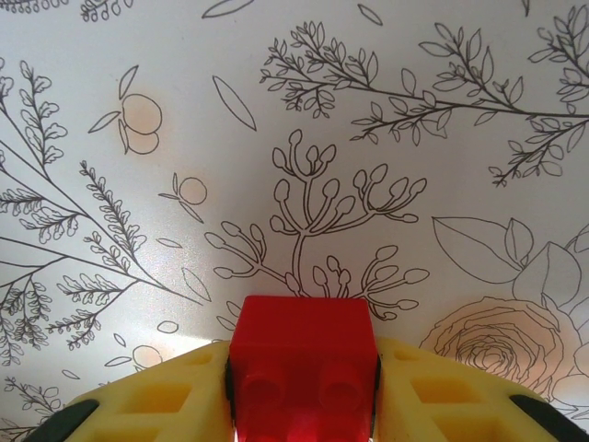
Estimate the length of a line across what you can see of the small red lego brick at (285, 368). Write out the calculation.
Physical size: about 3.2 cm
Edge pixels: (231, 368), (376, 368)
Apparent size = 376 - 231 = 145 px
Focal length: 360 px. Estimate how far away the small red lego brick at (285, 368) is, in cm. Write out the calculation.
Depth = focal length * physical size / apparent size = 360 * 3.2 / 145 = 7.9 cm
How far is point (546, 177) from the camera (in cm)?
7.8
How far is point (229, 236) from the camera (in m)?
0.089
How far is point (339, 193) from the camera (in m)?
0.083
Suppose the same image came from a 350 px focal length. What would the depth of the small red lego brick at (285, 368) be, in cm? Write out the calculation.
Depth = focal length * physical size / apparent size = 350 * 3.2 / 145 = 7.7 cm
